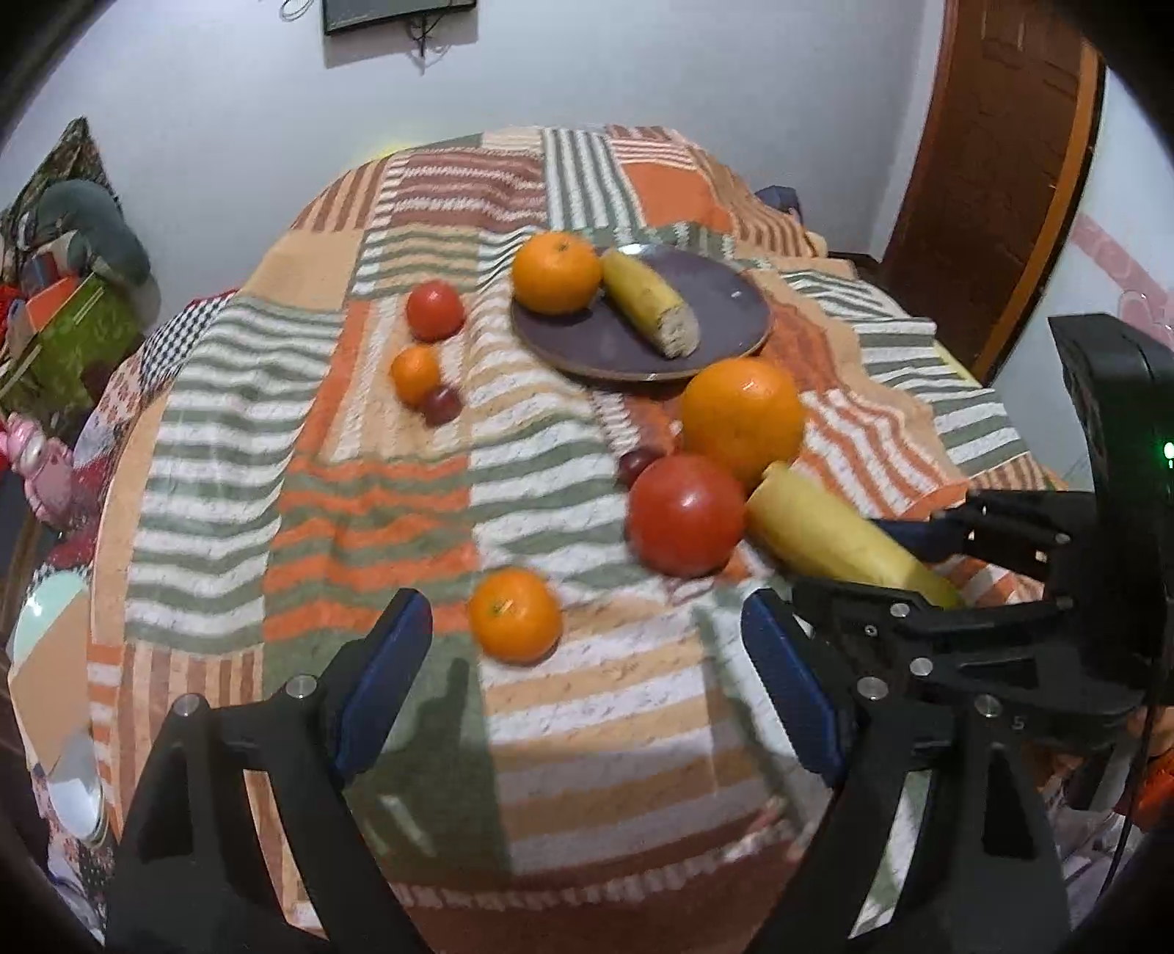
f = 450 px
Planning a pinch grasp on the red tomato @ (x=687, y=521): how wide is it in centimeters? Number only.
4.6
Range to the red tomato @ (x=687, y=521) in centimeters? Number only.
16.5
